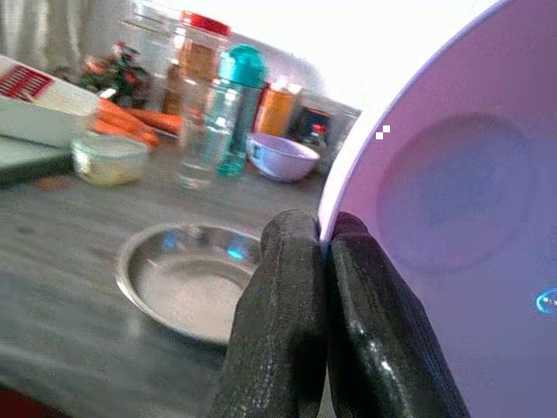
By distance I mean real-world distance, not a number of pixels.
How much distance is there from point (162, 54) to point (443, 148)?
806mm

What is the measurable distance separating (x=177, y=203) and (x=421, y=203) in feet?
1.209

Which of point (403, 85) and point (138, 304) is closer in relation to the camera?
point (403, 85)

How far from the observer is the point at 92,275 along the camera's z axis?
282 millimetres

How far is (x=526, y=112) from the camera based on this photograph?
0.119m

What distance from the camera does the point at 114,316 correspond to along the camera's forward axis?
25.1 cm

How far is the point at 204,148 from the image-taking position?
1.666ft

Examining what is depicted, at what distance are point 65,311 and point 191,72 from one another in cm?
60.9

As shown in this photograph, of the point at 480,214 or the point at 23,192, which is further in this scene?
the point at 23,192

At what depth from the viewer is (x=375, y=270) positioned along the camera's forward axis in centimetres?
6.7

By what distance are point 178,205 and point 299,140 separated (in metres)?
0.377

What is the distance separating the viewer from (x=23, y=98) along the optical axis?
0.441m

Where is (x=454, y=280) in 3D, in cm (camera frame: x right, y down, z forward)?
(7.4, 3.2, 14.4)

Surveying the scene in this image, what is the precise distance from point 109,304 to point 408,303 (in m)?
0.252

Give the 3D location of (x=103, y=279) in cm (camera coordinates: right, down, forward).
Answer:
(-13.9, 6.0, 28.1)

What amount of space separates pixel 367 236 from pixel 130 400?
0.191m

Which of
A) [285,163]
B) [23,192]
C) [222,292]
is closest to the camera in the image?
[222,292]

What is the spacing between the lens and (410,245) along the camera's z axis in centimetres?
13.7

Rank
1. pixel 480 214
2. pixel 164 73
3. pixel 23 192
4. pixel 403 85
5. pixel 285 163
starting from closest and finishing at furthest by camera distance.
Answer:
pixel 403 85 → pixel 480 214 → pixel 23 192 → pixel 285 163 → pixel 164 73

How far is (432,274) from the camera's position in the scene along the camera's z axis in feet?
0.465

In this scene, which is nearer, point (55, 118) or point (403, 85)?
point (403, 85)

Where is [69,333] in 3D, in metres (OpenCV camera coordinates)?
(-0.135, 0.083, 0.228)

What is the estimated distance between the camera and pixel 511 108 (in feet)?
0.388
